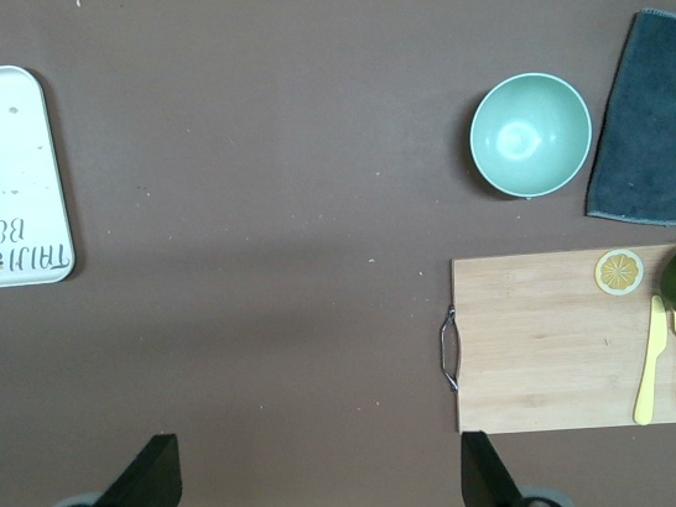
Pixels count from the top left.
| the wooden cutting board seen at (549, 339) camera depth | 23.5in |
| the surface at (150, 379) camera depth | 25.4in |
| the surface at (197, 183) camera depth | 23.8in |
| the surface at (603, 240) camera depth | 23.1in |
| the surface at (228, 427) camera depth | 25.6in |
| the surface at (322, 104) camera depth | 22.9in |
